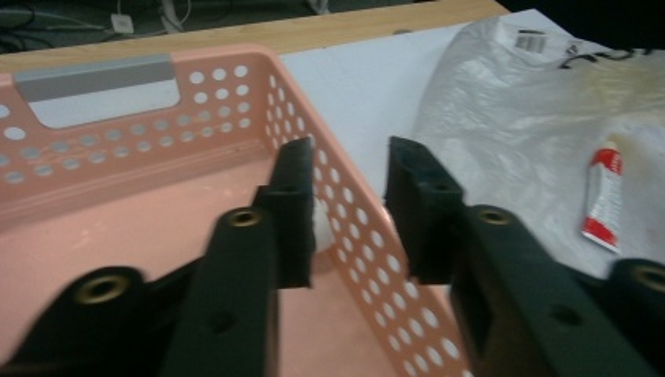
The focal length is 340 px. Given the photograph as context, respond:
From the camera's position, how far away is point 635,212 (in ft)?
1.045

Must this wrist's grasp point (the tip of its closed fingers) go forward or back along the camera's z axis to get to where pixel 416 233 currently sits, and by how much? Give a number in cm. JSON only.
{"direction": "back", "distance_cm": 1.8}

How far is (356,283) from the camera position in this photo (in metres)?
0.213

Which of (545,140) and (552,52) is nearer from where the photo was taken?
(545,140)

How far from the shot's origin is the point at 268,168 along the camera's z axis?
10.82 inches

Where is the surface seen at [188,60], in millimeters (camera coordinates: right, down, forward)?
(-91, -81, 215)

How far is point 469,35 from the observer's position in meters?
0.422

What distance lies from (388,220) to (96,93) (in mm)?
190

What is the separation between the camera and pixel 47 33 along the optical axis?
1.201 metres

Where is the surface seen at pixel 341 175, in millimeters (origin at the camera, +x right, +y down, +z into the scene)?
(5, -8, 192)

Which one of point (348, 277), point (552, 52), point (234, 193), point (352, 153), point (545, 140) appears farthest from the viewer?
point (552, 52)

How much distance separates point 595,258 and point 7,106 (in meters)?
0.421

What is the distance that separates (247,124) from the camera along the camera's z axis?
272 millimetres

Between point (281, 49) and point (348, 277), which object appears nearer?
point (348, 277)

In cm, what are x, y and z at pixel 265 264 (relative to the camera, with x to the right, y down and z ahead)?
(-1.3, 1.4, 6.4)

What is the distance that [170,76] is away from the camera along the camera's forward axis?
0.216 meters

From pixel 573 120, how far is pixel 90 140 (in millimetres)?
470

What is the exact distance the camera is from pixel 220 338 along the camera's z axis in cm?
5.0

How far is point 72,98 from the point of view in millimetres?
200

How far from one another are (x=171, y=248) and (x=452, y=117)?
0.937 feet

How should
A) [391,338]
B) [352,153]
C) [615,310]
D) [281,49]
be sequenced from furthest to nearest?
[281,49] > [352,153] > [391,338] > [615,310]

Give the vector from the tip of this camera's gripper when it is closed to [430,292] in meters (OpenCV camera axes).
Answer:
(0.039, 0.051, 0.045)

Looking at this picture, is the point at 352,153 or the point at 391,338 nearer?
the point at 391,338

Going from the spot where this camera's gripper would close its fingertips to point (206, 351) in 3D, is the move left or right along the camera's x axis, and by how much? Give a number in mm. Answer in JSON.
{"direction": "left", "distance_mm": 23}

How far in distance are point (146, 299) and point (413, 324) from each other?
139 mm

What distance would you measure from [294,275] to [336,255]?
0.462 ft

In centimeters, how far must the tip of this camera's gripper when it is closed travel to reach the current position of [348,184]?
8.0
